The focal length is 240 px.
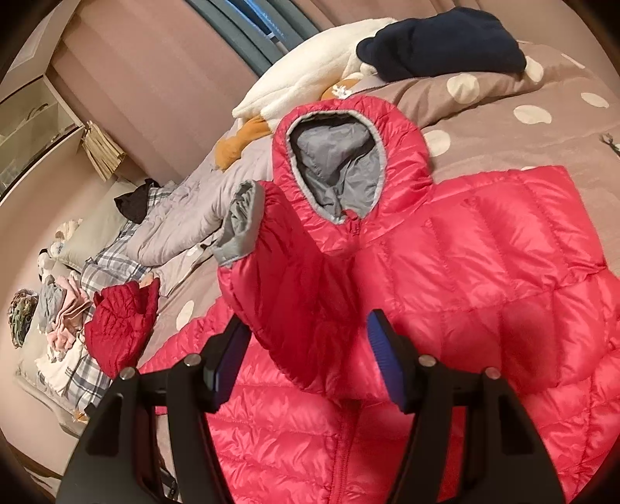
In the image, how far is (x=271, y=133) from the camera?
516 millimetres

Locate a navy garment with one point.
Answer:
(438, 42)

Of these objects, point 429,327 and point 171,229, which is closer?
point 429,327

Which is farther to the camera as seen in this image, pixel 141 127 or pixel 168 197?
pixel 141 127

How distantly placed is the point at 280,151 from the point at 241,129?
1.003 ft

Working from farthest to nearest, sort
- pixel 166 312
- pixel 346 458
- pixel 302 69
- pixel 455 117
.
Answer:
pixel 166 312, pixel 302 69, pixel 455 117, pixel 346 458

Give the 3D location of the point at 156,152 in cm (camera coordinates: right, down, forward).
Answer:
(-96.3, -63.5, 115.8)

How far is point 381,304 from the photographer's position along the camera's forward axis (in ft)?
0.513

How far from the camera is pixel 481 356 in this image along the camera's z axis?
101 millimetres

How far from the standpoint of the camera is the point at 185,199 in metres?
0.833

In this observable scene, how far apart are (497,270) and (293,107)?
0.516 metres

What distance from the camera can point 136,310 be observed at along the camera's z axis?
0.486 m

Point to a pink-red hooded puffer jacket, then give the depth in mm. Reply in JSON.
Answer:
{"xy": [484, 271], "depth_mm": 124}

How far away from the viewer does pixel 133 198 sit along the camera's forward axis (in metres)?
0.989

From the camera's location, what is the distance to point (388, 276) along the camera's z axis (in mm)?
163

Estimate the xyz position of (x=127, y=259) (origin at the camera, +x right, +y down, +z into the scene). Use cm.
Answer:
(-78.3, 1.9, 79.7)

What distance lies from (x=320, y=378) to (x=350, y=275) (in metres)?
0.081

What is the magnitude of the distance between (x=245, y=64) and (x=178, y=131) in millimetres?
551

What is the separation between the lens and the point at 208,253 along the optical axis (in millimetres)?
487
